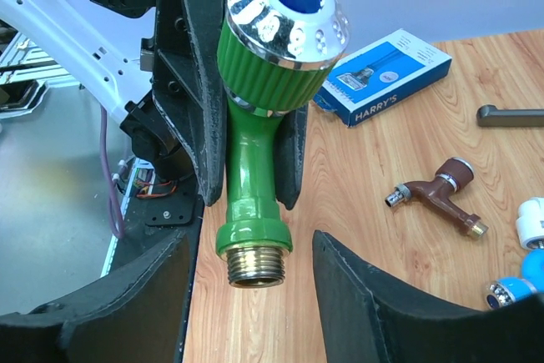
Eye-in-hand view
Query: Which is the closer of the blue faucet @ (x=511, y=288) and the white elbow fitting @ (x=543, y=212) to the gripper's fingertips?
Result: the blue faucet
Query: The white elbow fitting doesn't move. Which way, right or left, does the brown faucet @ (x=430, y=192) need to travel in the image to reach it?
Result: right
Query: Image-space vertical direction needed to move the brown faucet @ (x=430, y=192) onto the blue faucet @ (x=511, y=288): up or down?
Result: down
